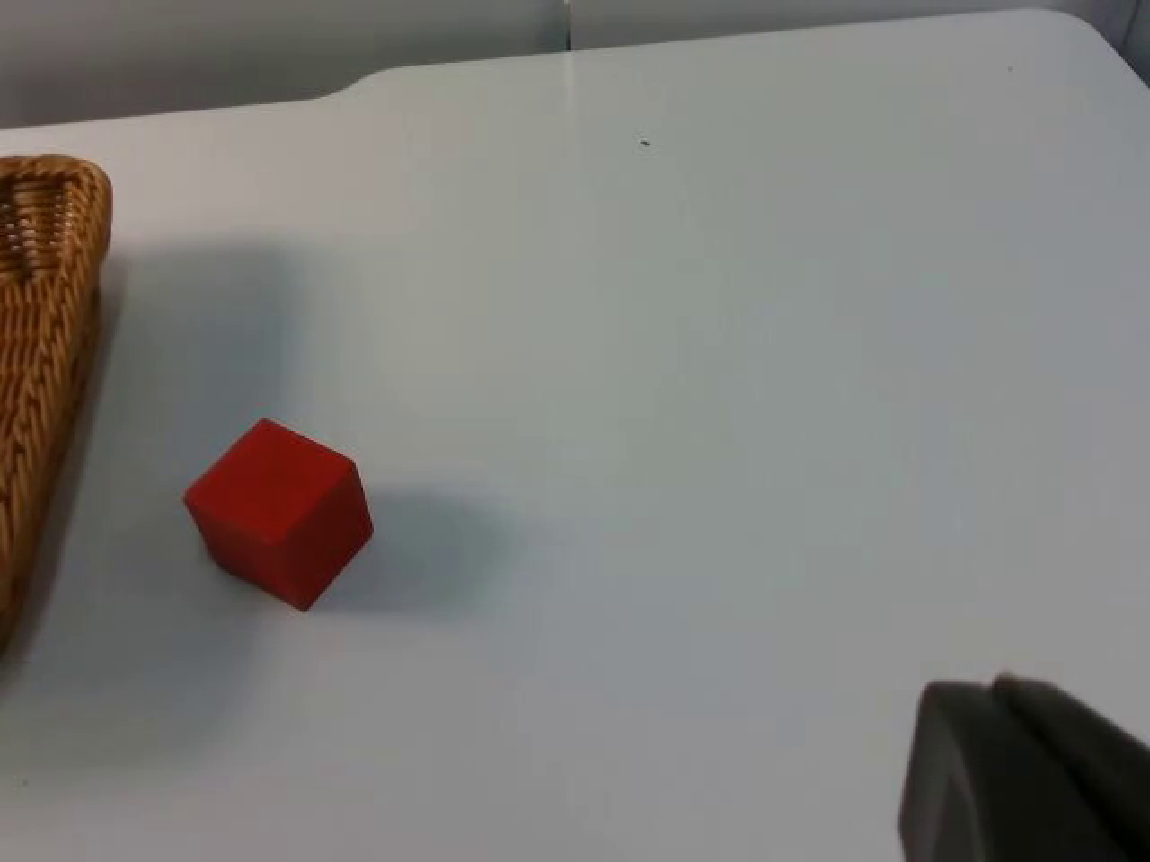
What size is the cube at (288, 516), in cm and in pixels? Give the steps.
Actual span: about 6.9 cm
Edges: (221, 458), (346, 566)
Span in the image = sqrt((346 - 221)^2 + (566 - 458)^2) = 165 px
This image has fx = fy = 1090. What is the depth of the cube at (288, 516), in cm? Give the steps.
Distance from the camera = focal length * actual span / span in the image = 1090 * 6.9 / 165 = 45.6 cm
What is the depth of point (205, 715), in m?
0.433
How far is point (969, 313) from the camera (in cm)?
56.9
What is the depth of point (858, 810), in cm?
39.9
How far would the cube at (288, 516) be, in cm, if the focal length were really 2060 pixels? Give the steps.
Distance from the camera = focal length * actual span / span in the image = 2060 * 6.9 / 165 = 86.1 cm
